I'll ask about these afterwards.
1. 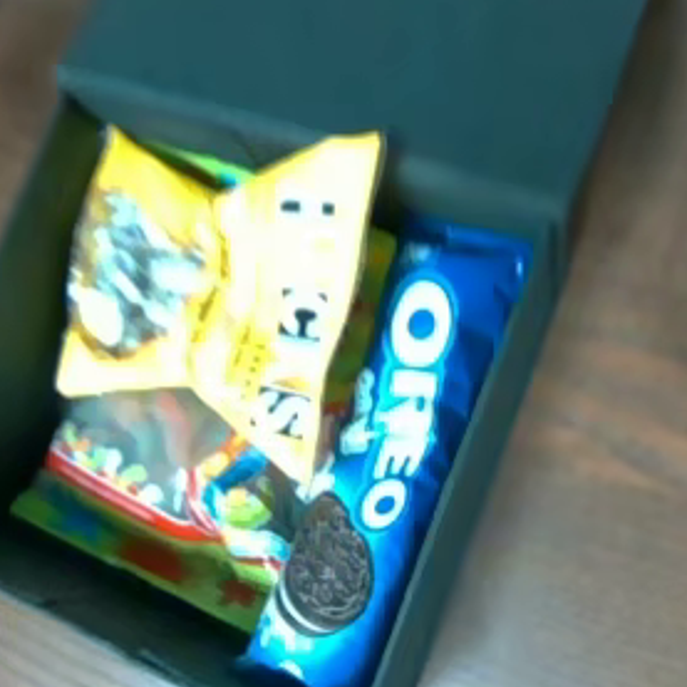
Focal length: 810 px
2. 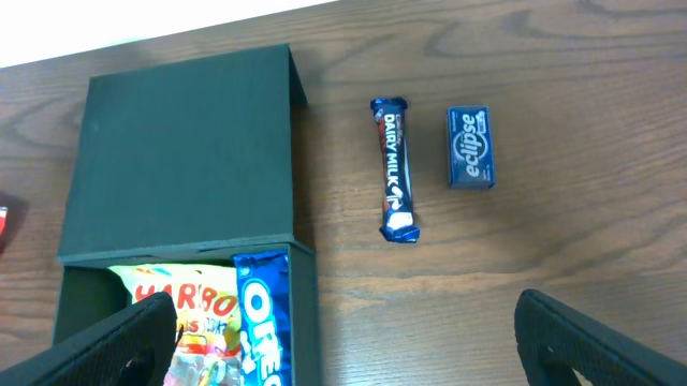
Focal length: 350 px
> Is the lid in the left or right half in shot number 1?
Right
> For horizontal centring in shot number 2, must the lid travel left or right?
Right
